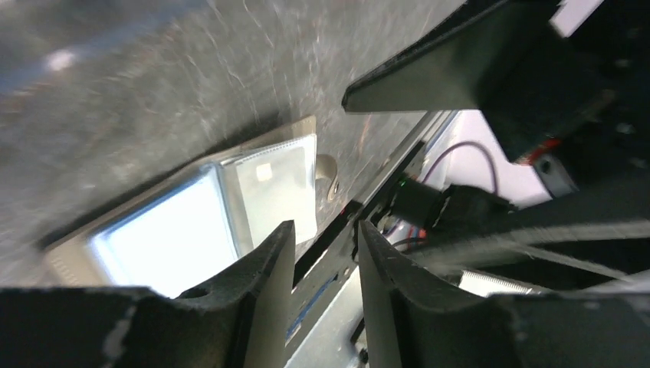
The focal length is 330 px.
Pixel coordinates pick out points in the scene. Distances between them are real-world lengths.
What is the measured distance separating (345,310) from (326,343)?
2.25 inches

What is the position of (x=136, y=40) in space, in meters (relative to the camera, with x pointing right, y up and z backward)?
(-0.078, 0.058, -0.132)

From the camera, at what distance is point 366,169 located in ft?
1.258

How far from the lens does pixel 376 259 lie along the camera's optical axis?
3.85 inches

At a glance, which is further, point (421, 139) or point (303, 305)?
point (421, 139)

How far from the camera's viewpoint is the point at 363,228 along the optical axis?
0.132 meters

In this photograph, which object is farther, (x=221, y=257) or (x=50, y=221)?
(x=221, y=257)

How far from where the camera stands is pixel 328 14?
0.731 ft

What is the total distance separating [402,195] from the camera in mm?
459

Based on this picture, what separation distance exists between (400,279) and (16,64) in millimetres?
136

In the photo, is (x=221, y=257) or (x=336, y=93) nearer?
(x=221, y=257)

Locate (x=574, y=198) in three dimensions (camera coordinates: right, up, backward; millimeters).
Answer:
(71, -4, -95)

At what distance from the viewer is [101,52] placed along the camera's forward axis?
0.124 metres

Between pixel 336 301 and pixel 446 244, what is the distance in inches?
15.21

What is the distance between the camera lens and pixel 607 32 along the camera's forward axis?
131 mm

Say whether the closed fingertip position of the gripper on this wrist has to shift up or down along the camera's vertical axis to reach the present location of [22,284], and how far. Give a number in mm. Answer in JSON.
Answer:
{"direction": "down", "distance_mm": 22}

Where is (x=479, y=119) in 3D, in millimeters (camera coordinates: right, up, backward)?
(306, 135, -681)

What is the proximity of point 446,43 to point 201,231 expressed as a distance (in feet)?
0.548

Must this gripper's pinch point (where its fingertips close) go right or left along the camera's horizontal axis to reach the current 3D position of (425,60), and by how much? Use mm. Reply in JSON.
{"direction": "right", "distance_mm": 42}

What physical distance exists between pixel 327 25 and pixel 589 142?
168 mm

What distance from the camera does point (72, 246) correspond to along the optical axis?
0.142 m

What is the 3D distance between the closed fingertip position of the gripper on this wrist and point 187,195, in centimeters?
8.4

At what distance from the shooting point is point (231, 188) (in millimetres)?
204

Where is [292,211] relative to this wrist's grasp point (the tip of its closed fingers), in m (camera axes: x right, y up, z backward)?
(-0.027, -0.002, -0.105)

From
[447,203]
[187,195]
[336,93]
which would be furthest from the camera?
[447,203]

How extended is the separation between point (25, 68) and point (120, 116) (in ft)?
0.110

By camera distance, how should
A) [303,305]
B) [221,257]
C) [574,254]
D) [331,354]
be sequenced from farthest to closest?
[331,354], [303,305], [221,257], [574,254]
